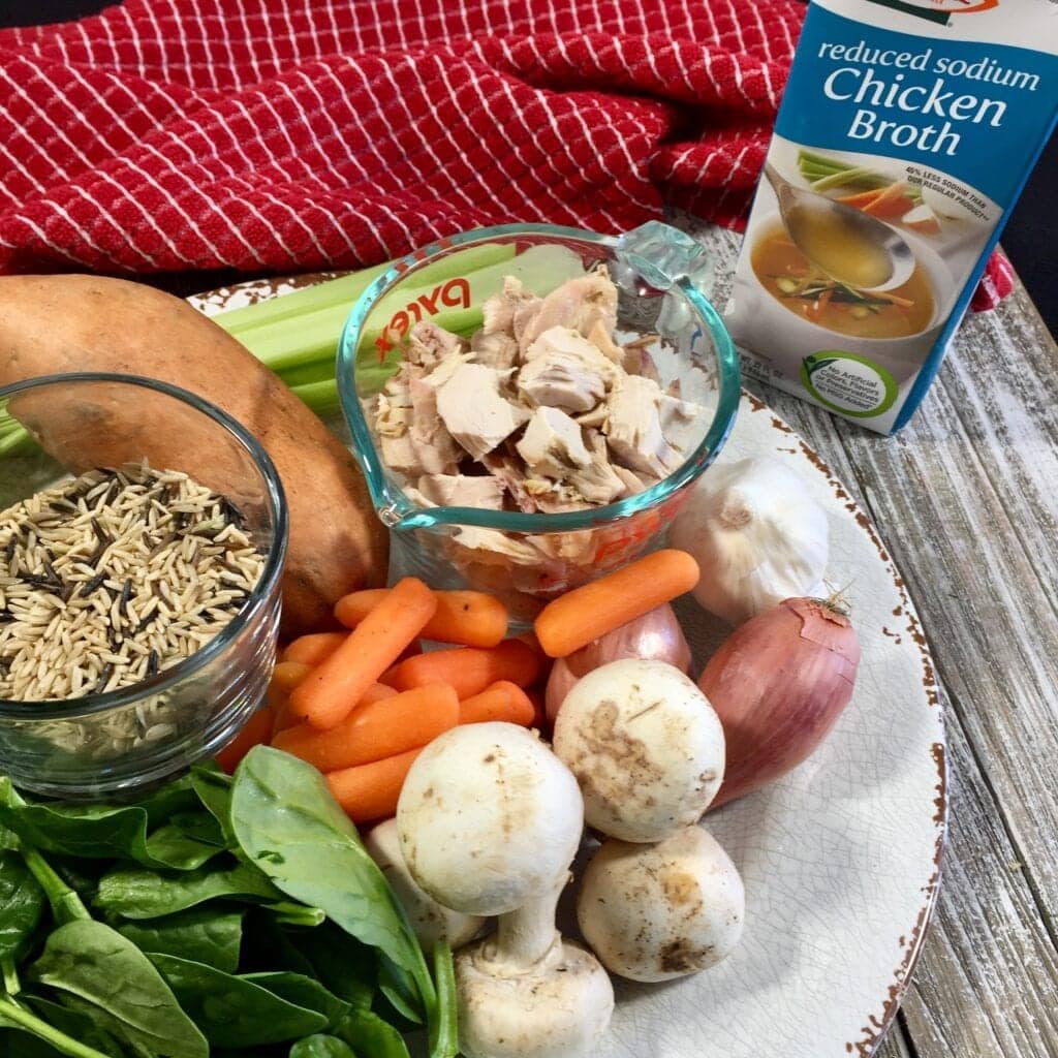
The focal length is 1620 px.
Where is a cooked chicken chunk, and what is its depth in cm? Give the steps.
Pixel: (396, 425)
Edges: (392, 376), (401, 473)
Apparent size = √((401 - 392)² + (473 - 376)²) = 97 px
Physical size ≈ 2.9 cm
Distance = focal length × physical size / apparent size = 1620 × 2.9 / 97 = 48.4 cm
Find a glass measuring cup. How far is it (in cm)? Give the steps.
Pixel: (522, 535)
Edges: (392, 580), (667, 227)
Apparent size = √((667 - 392)² + (580 - 227)²) = 447 px
Physical size ≈ 13.7 cm
Distance = focal length × physical size / apparent size = 1620 × 13.7 / 447 = 49.7 cm
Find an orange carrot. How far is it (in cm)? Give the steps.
Pixel: (376, 730)
Edges: (276, 747), (458, 705)
Apparent size = √((458 - 276)² + (747 - 705)²) = 187 px
Physical size ≈ 5.2 cm
Distance = focal length × physical size / apparent size = 1620 × 5.2 / 187 = 45.0 cm
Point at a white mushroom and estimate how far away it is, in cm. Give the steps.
Pixel: (642, 749)
Edges: (610, 662), (671, 832)
Apparent size = √((671 - 610)² + (832 - 662)²) = 181 px
Physical size ≈ 4.6 cm
Distance = focal length × physical size / apparent size = 1620 × 4.6 / 181 = 41.2 cm
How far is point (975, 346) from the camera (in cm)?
62.4
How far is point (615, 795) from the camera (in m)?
0.409
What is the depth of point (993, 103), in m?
0.476
